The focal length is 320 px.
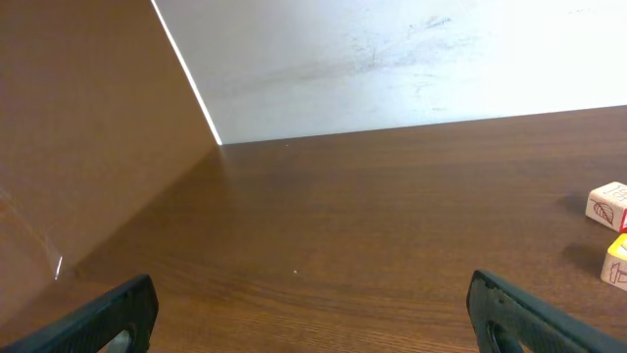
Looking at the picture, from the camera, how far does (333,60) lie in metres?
0.599

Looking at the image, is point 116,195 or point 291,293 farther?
point 116,195

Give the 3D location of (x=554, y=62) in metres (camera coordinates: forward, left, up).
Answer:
(0.486, -0.371, 0.177)

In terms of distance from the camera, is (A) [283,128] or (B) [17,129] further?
(A) [283,128]

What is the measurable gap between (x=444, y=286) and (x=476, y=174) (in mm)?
196

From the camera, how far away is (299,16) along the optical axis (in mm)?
578

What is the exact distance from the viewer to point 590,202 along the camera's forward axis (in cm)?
30.3

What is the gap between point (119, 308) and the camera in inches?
2.98

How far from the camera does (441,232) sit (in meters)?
0.346

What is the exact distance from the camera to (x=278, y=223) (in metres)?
0.440

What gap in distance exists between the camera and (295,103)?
675 mm

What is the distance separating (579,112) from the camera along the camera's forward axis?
1.616 ft

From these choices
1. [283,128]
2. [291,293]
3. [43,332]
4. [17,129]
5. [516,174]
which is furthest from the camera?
[283,128]

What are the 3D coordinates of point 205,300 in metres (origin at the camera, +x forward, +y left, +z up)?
(0.347, 0.120, -0.135)

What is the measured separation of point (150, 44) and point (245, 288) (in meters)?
0.572

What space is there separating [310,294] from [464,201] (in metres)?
0.215

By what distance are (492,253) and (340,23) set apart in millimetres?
448
